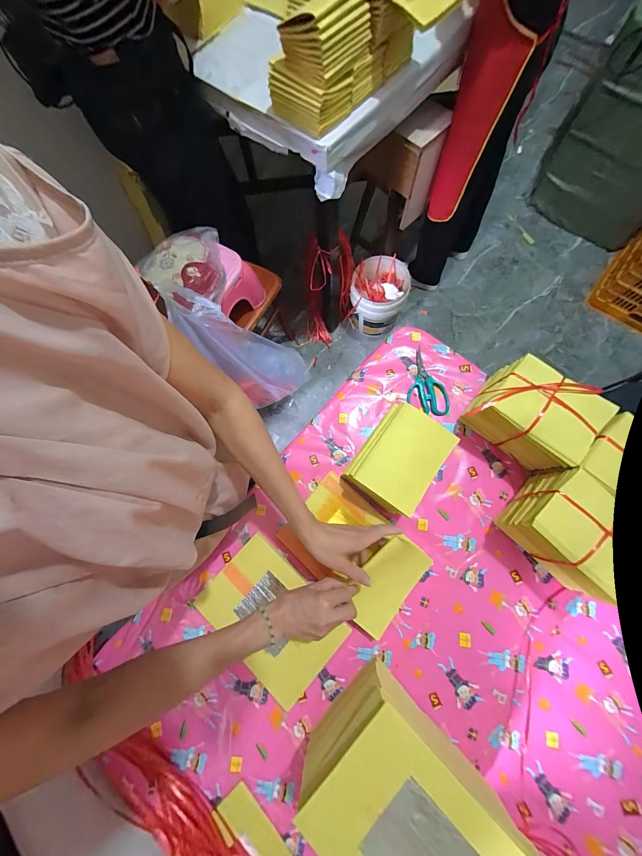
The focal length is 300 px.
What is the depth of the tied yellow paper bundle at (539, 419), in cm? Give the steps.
Endpoints: (488, 378), (589, 450)
Physical size ≈ 22.3 cm
Size in the image = sqrt((589 - 488)^2 + (450 - 378)^2) = 124 px
Depth = focal length * physical size / size in the image = 300 * 22.3 / 124 = 54.0 cm
